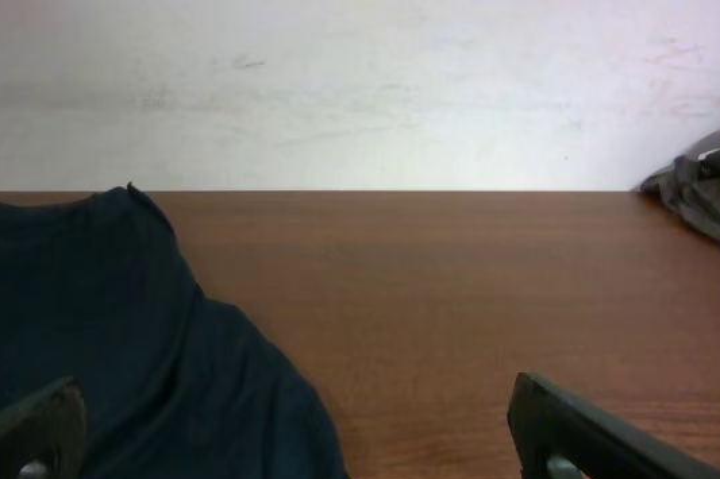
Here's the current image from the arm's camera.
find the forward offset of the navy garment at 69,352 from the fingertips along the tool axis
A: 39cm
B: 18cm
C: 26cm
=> B
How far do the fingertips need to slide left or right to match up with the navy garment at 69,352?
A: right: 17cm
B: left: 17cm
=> B
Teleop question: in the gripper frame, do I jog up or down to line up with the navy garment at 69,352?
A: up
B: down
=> B
